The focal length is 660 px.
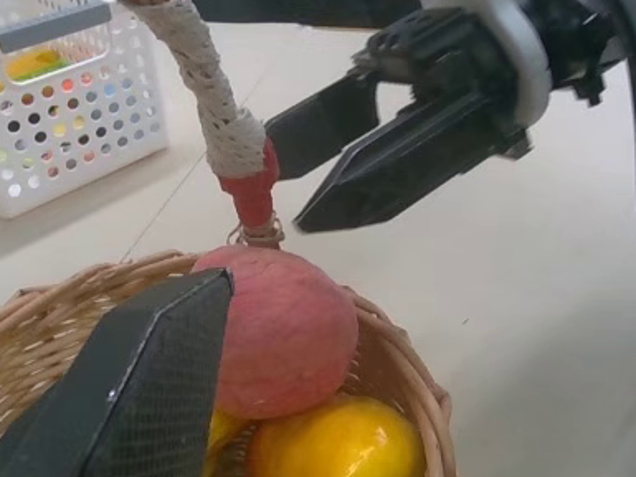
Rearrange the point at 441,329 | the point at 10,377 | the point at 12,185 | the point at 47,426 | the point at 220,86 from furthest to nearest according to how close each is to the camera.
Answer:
1. the point at 12,185
2. the point at 441,329
3. the point at 10,377
4. the point at 220,86
5. the point at 47,426

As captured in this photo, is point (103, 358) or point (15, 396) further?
point (15, 396)

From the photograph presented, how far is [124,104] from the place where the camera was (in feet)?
1.710

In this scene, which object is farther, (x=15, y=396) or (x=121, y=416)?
(x=15, y=396)

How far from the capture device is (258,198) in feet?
0.801

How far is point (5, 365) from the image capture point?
0.274 meters

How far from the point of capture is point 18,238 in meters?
0.473

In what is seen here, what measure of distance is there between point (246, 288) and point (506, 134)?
0.351 ft

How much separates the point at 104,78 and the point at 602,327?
389 millimetres

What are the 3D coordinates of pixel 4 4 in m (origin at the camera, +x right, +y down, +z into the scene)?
(-0.304, -0.229, 0.663)

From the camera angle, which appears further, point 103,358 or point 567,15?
point 567,15

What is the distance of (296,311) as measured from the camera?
0.755 ft

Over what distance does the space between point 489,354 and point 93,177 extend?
33.7 centimetres

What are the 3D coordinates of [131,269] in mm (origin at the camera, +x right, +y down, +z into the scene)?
(-80, 14, 292)

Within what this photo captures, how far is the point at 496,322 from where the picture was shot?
36.7 centimetres

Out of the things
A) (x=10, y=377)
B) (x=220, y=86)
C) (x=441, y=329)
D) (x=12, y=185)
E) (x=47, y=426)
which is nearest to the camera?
(x=47, y=426)

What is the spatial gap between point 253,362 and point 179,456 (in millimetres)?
153

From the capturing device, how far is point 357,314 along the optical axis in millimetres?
251

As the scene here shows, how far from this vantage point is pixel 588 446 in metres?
0.301

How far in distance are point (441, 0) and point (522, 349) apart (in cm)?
20.0

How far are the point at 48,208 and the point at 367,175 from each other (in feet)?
1.153

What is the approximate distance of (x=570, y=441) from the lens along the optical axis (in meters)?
0.304

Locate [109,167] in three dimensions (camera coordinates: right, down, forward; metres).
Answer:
(-0.162, -0.056, 0.530)
